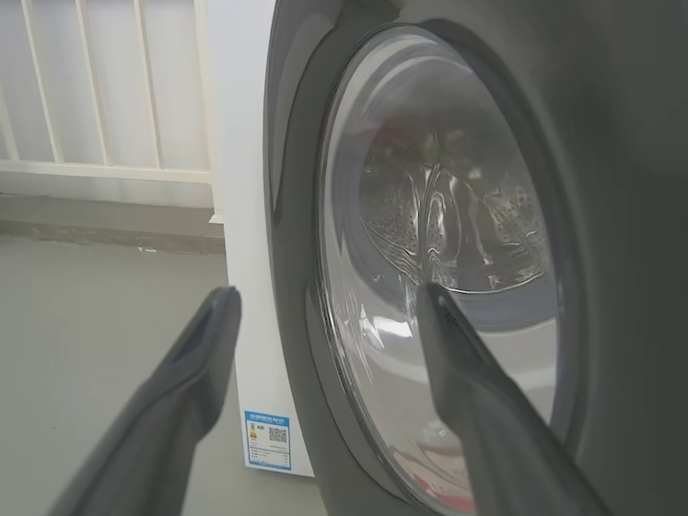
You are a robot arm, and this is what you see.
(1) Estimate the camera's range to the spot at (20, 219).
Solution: Maybe 56.1 inches.
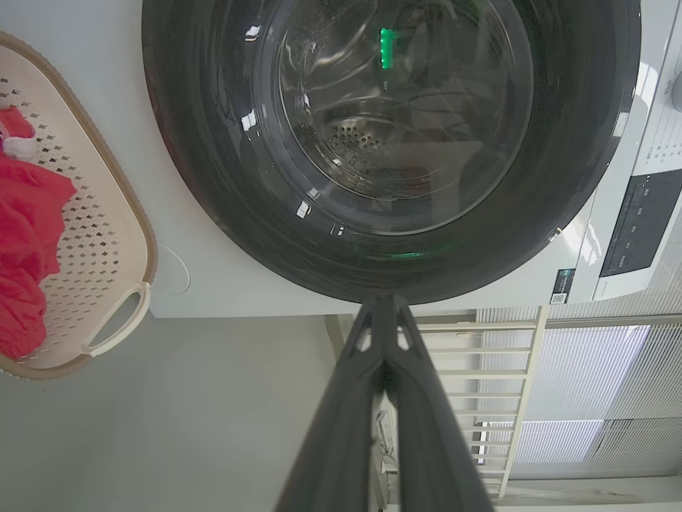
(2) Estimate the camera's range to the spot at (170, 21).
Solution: Maybe 12.7 inches.
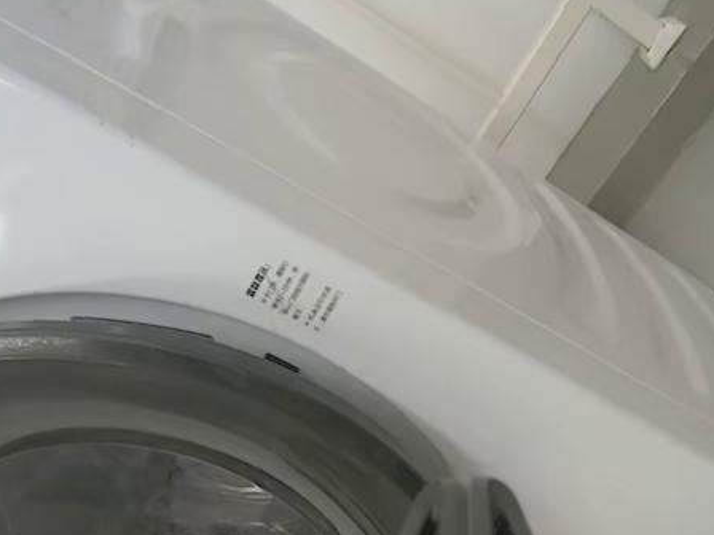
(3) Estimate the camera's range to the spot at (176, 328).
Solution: Maybe 16.3 inches.
